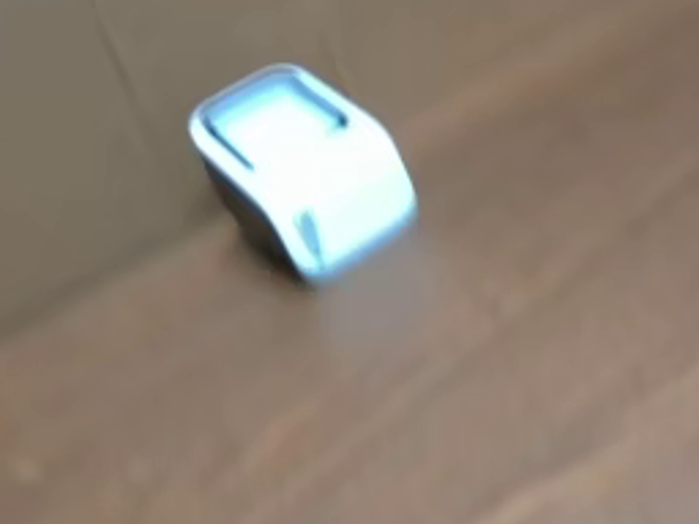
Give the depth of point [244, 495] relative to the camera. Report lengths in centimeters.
38.9 cm
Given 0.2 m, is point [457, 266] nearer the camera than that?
No
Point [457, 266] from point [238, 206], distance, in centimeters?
14.7 cm
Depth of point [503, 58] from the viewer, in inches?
28.6 in
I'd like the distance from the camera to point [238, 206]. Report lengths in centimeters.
55.2 cm
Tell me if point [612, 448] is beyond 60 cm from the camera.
No
